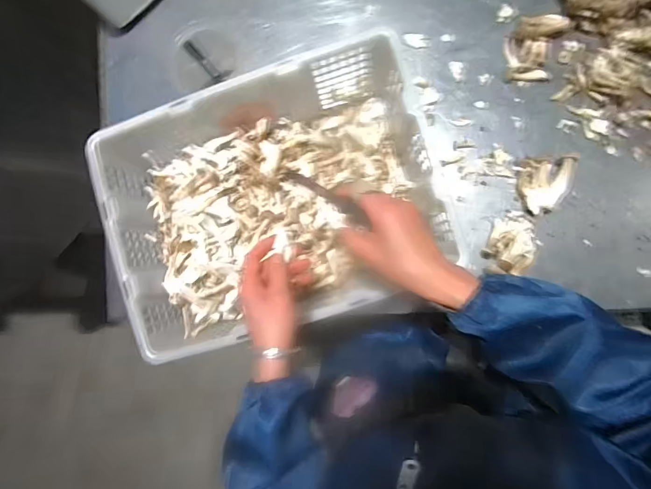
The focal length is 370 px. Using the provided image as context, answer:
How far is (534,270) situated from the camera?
622 mm

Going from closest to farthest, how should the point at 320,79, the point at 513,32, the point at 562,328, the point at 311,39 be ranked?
the point at 562,328 < the point at 320,79 < the point at 513,32 < the point at 311,39

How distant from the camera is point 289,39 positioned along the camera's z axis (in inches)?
27.74

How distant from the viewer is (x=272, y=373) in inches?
14.62

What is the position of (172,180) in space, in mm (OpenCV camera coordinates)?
(-272, -114, 650)

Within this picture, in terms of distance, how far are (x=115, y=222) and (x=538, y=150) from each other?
2.271 ft

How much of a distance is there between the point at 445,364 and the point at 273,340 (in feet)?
0.677

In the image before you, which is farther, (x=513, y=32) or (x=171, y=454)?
(x=171, y=454)

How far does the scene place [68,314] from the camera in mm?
1544

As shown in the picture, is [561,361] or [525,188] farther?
[525,188]

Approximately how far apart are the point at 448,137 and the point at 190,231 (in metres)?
0.469

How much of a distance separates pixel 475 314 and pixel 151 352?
45.2cm

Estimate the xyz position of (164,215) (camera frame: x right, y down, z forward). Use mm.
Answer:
(-272, -49, 619)

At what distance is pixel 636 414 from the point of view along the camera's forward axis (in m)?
0.280

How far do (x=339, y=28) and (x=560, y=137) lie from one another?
17.35 inches

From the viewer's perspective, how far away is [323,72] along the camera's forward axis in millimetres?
553

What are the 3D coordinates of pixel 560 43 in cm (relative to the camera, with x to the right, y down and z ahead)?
(40.7, -34.8, 63.4)

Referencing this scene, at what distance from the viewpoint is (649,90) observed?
602mm

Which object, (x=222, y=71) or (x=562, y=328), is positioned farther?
(x=222, y=71)

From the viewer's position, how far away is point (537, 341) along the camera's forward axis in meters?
0.317

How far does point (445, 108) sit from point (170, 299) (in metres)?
0.570

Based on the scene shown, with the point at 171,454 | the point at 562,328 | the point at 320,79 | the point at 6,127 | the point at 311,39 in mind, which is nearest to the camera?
the point at 562,328

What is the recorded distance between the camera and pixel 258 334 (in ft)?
1.261
